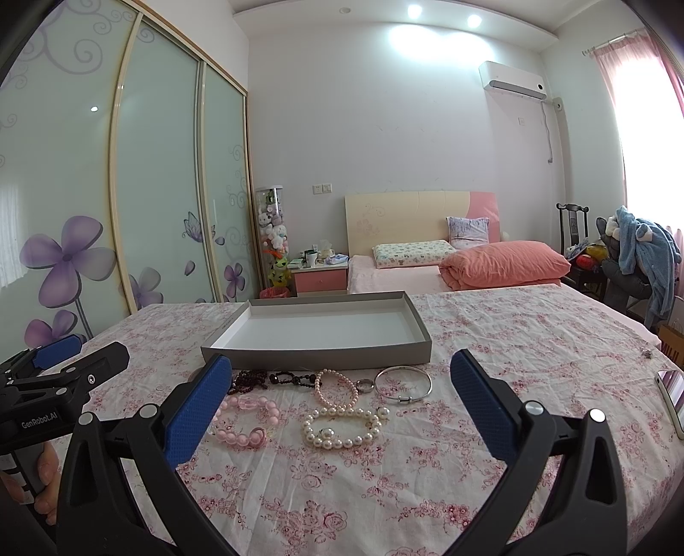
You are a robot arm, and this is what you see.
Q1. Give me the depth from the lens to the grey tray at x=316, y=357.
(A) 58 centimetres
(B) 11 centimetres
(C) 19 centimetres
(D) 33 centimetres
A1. D

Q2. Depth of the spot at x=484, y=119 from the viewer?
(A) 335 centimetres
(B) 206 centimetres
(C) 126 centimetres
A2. B

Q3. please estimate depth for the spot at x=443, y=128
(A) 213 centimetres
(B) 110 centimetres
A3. A

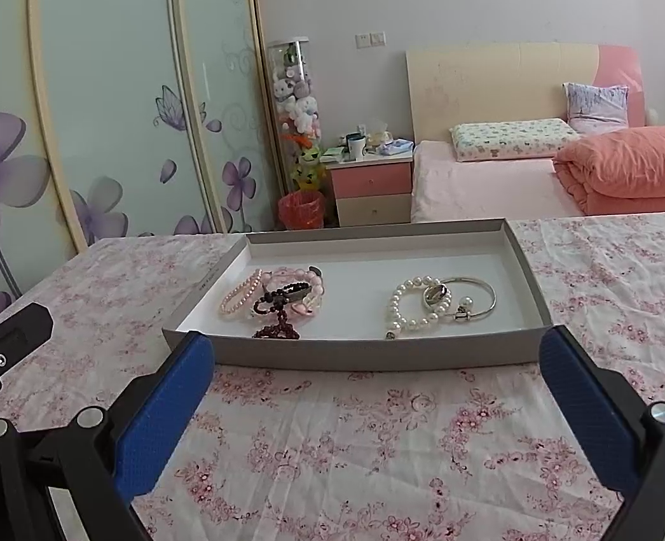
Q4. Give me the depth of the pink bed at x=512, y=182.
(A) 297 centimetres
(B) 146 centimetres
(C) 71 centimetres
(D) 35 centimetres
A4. B

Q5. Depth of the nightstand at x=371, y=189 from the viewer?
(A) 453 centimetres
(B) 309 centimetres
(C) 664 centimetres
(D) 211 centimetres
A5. D

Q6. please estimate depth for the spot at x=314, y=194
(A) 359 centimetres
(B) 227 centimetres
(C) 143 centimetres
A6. B

